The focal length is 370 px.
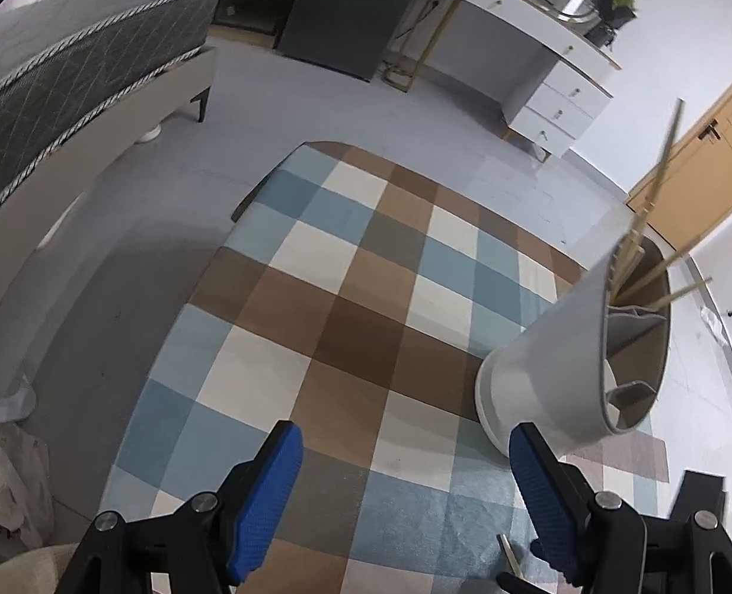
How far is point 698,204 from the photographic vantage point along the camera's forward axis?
1.90m

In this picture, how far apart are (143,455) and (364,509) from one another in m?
0.15

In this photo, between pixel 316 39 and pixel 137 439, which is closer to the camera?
pixel 137 439

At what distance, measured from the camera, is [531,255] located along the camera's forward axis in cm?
45.3

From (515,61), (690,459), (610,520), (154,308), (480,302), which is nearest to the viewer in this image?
(610,520)

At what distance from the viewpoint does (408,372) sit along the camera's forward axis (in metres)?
0.28

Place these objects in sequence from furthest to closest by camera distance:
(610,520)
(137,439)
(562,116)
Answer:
(562,116)
(137,439)
(610,520)

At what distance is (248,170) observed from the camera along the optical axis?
88.2 cm

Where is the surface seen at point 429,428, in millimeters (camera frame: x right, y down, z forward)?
(47, 99, 260)

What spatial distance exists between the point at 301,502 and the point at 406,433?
3.65 inches

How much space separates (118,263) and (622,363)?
0.81m

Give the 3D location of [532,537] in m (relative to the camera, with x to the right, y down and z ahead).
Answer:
(0.132, 0.193, 0.226)

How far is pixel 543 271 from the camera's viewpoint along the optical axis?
442 mm

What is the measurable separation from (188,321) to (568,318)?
10.12 inches

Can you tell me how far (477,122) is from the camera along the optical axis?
5.565 feet

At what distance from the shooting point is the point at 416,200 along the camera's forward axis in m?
0.42

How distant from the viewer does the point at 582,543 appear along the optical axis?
0.05m

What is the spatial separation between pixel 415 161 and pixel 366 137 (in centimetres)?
19.1

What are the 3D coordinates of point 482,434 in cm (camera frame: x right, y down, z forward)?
(9.3, 11.1, 27.1)

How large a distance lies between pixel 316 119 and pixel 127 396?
1.03 m

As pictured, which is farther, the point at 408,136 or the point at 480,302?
the point at 408,136

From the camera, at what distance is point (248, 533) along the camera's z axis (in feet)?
0.22

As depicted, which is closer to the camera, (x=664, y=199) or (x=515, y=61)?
(x=515, y=61)
